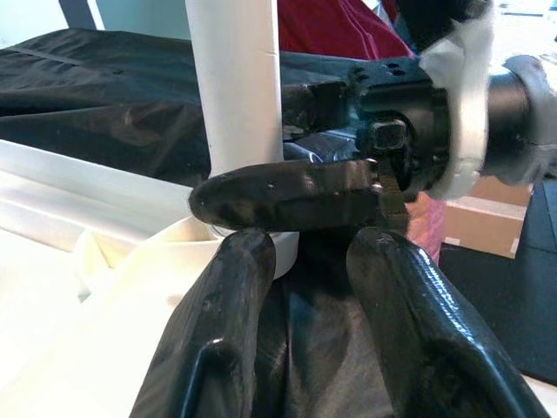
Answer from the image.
I want to know how far pixel [278, 301] is from the camera.
A: 285 mm B: 171 mm
B
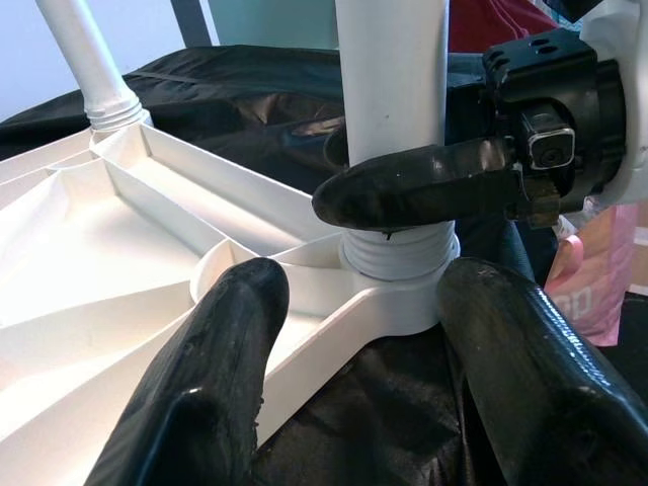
I want to know how far pixel [317, 243] is from the camera.
A: 175 mm B: 90 mm C: 46 mm D: 24 mm
A
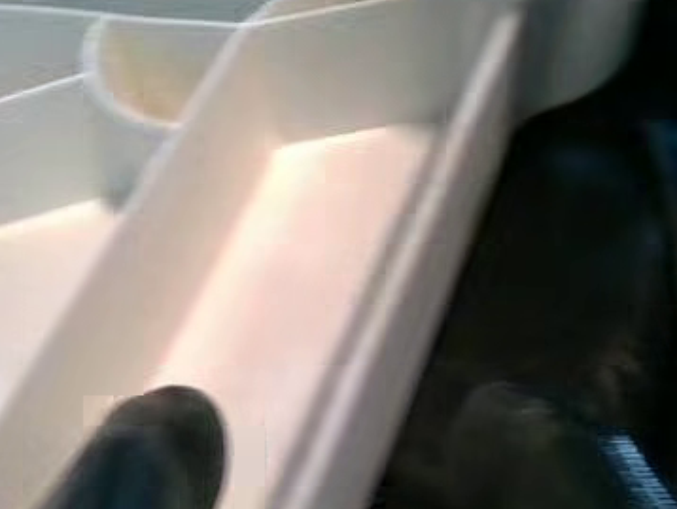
I want to know how far pixel [460, 269] is from the camera.
A: 92 mm B: 151 mm
B
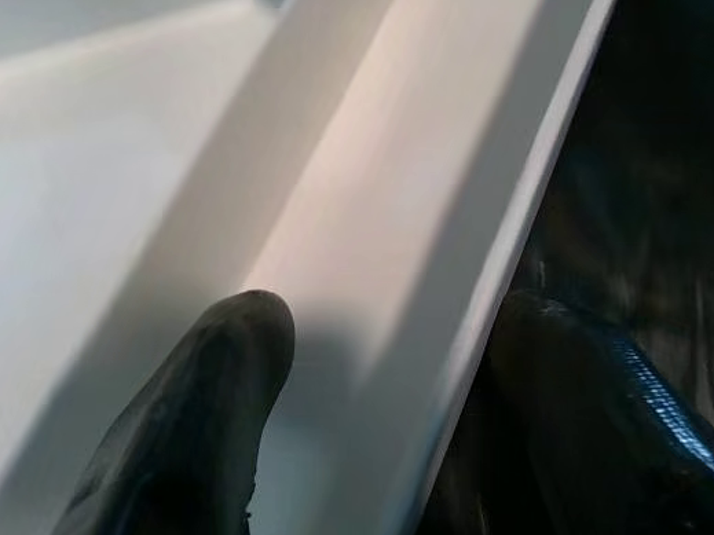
I want to know how far pixel [264, 256] is from the camera.
A: 134 mm B: 273 mm
A
